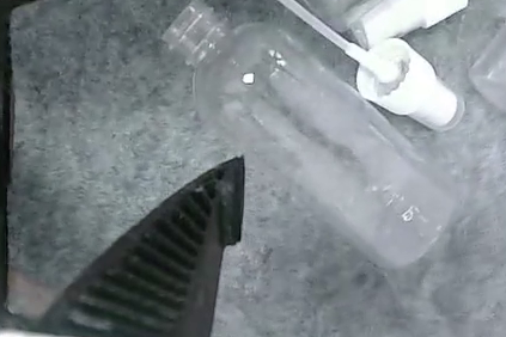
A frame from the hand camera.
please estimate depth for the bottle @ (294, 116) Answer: 20.7 cm.
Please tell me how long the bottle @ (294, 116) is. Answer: 13.5 cm.
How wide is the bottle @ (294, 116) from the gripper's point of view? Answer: 4.4 cm.
